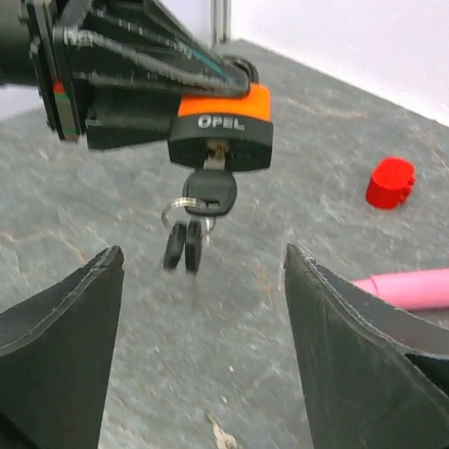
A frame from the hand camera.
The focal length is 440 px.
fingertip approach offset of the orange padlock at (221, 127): 6.3 cm
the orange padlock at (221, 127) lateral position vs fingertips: 0.7 cm to the right
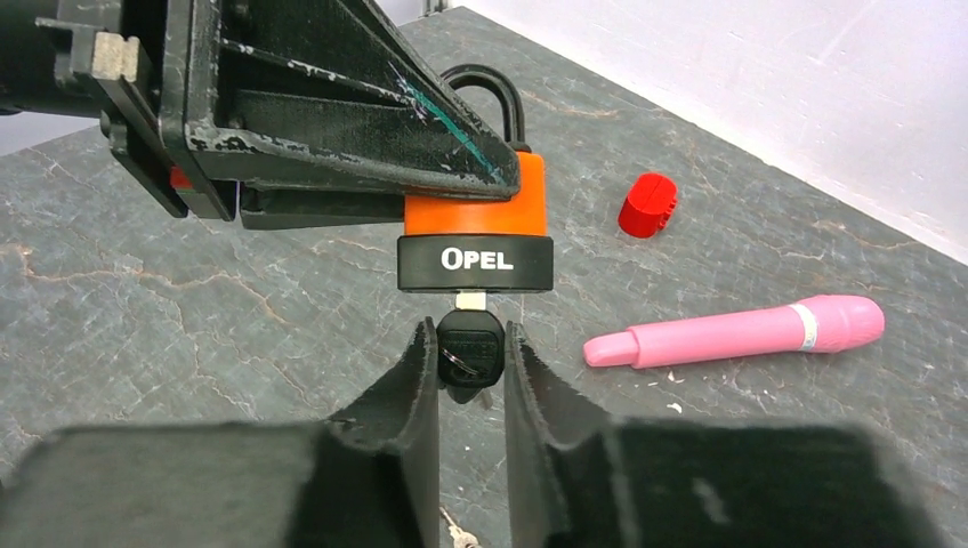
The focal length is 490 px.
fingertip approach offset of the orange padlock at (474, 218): 2.1 cm
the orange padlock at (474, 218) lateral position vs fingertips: 0.1 cm to the left
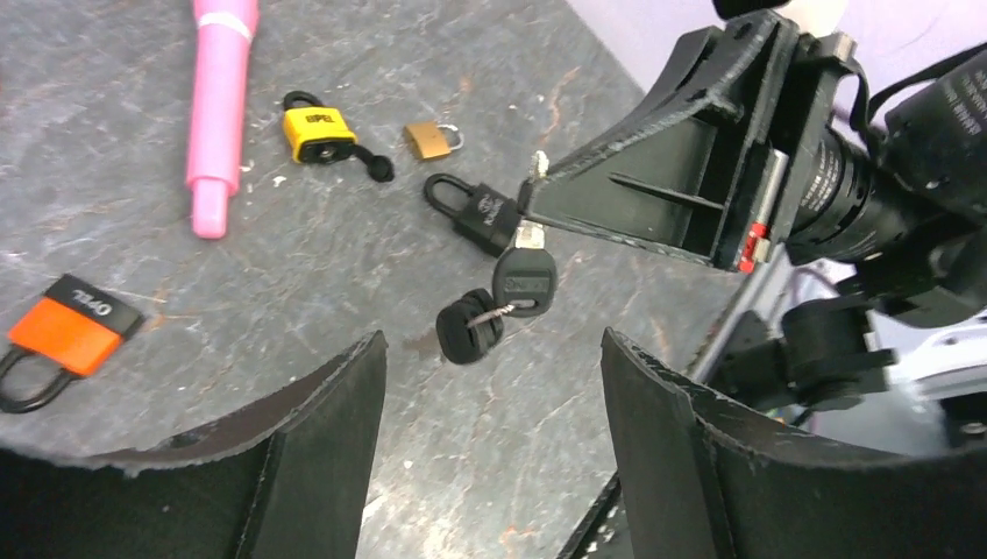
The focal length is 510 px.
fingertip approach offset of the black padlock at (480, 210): 24.1 cm
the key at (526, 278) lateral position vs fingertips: 1.2 cm to the right
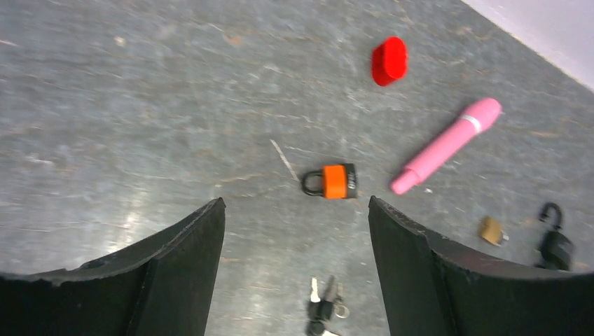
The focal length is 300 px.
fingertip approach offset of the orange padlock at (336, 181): 15.1 cm
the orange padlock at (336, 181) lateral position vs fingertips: 4.6 cm to the right
